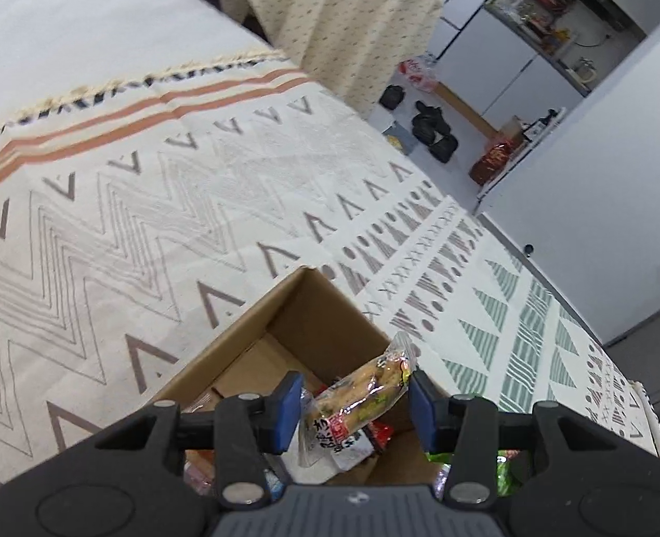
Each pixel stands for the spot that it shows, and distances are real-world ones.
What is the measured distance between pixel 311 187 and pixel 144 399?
1.073 ft

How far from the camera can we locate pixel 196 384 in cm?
21.7

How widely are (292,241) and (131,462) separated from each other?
0.348 metres

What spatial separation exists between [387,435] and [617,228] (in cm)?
152.5

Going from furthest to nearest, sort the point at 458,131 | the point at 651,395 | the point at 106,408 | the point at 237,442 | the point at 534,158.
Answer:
the point at 458,131
the point at 534,158
the point at 651,395
the point at 106,408
the point at 237,442

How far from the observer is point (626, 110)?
1037 mm

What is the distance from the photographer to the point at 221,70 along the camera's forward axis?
1.799 ft

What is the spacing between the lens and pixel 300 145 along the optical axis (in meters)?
0.529

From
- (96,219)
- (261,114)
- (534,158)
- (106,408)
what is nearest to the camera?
(106,408)

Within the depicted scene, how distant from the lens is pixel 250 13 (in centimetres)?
102.7

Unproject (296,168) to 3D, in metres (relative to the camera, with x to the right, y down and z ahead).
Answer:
(-0.044, -0.130, 0.489)

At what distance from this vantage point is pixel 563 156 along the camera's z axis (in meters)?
1.286

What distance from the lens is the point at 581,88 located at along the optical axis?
1.970m

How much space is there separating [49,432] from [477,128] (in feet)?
8.946

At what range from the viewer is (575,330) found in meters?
0.603

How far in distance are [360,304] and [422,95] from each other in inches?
87.66

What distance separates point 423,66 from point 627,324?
76.86 inches

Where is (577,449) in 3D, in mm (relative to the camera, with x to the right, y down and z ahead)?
(59, 43, 71)

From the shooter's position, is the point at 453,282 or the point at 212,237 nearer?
the point at 212,237

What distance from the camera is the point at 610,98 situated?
3.468 ft

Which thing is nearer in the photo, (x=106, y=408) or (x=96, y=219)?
(x=106, y=408)

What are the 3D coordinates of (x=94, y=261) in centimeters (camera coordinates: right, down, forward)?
(-19.9, -0.8, 28.3)

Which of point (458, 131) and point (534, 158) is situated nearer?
point (534, 158)
